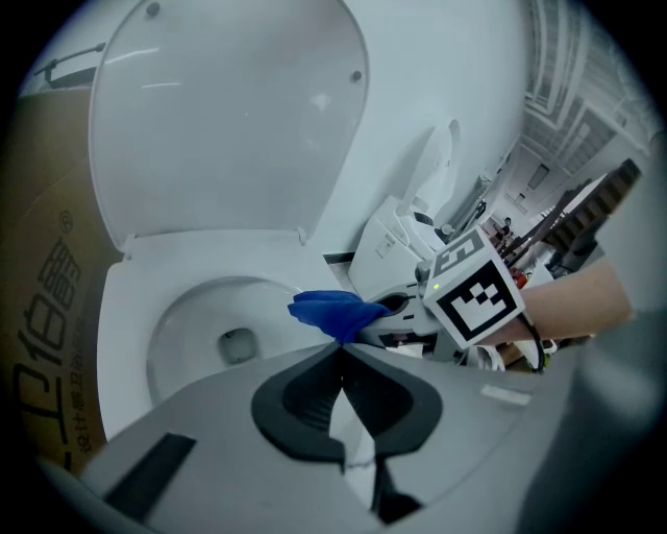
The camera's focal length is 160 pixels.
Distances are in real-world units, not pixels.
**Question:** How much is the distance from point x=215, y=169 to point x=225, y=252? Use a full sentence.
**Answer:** The 3D distance between point x=215, y=169 and point x=225, y=252 comes to 0.121 meters.

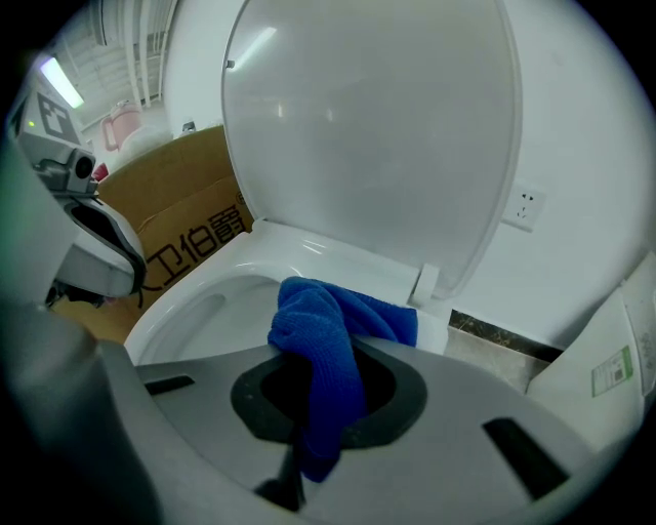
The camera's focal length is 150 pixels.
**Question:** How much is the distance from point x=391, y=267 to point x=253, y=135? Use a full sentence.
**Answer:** The 3D distance between point x=391, y=267 and point x=253, y=135 comes to 0.254 meters.

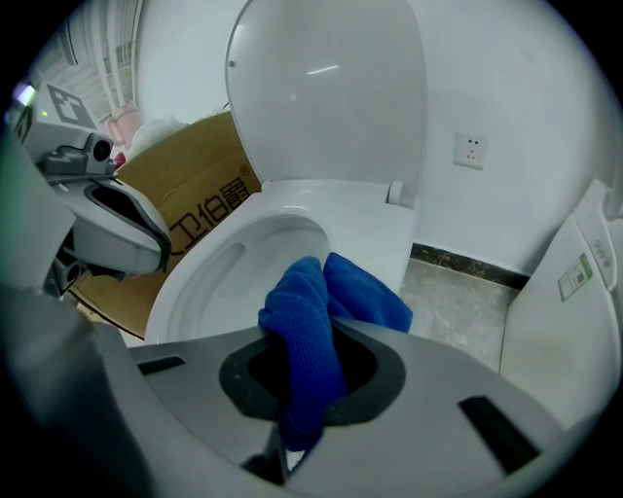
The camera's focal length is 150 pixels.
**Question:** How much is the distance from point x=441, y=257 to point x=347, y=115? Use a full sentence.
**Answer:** The 3D distance between point x=441, y=257 and point x=347, y=115 comes to 0.604 meters.

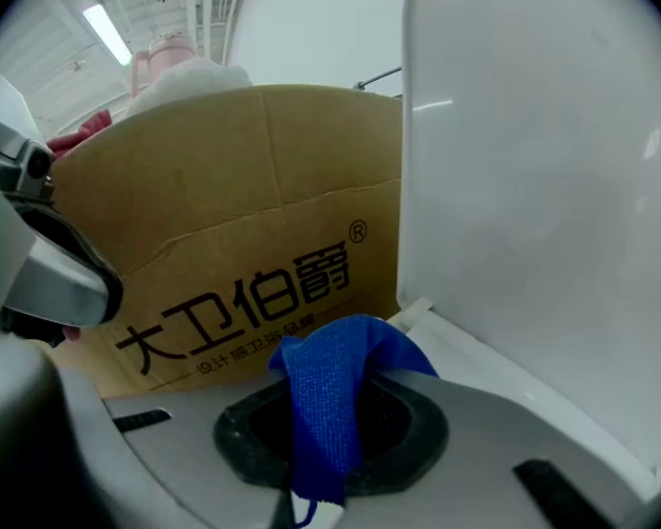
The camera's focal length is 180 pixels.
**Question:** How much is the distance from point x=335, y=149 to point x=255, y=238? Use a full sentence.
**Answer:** The 3D distance between point x=335, y=149 and point x=255, y=238 comes to 0.144 meters.

